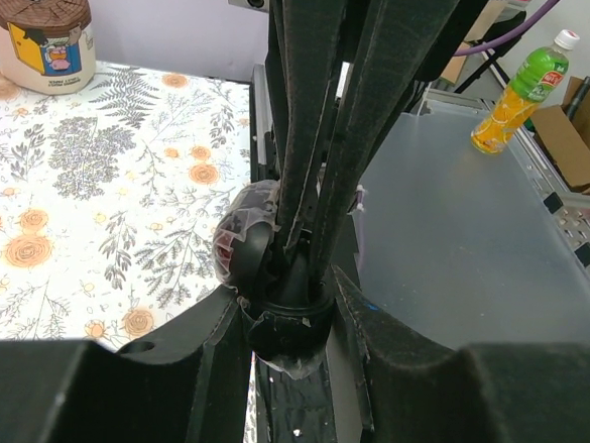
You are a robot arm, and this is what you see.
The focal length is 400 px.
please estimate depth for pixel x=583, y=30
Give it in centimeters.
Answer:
It's roughly 198.1 cm from the lens.
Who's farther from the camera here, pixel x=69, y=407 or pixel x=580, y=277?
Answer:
Pixel x=580, y=277, by depth.
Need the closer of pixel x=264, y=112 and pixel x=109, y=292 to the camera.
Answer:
Pixel x=109, y=292, I think.
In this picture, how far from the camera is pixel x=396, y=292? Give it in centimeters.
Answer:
Looks like 48.7 cm.
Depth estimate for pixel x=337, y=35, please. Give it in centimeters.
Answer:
The depth is 8.5 cm.
